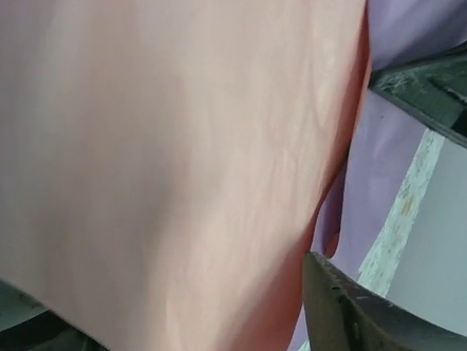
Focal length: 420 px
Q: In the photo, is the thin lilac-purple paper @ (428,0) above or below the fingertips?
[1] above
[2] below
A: [1]
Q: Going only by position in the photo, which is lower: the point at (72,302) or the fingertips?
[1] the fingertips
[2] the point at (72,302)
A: [2]
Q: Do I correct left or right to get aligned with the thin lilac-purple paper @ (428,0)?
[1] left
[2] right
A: [2]
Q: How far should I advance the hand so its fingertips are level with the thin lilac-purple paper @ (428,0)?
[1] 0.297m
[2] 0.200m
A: [2]
